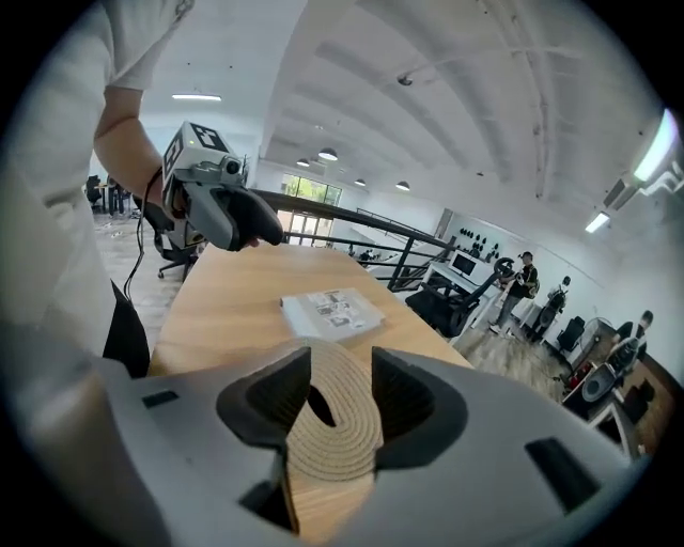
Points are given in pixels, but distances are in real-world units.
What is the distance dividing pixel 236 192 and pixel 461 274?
210.1cm

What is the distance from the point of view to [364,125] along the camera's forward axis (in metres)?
3.604

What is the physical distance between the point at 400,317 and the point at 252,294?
1.663 feet

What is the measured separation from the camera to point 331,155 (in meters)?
3.727

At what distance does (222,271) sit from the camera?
0.496 metres

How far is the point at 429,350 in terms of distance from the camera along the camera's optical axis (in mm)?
436

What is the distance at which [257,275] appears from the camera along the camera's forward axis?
0.549 meters

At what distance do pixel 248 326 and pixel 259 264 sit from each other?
335mm

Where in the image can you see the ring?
(337,443)

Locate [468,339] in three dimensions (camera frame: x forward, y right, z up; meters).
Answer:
(1.860, 1.837, -0.982)

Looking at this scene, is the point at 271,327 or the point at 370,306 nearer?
the point at 271,327

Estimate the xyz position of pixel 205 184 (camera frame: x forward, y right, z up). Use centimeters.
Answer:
(14.7, -16.2, 10.4)

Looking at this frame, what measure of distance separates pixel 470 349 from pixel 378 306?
207.4cm

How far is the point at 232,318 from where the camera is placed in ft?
1.131

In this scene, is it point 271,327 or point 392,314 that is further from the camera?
point 392,314

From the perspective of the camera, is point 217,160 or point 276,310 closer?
point 217,160

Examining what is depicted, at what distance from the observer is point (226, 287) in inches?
17.01

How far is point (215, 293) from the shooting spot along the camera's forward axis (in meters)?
0.396
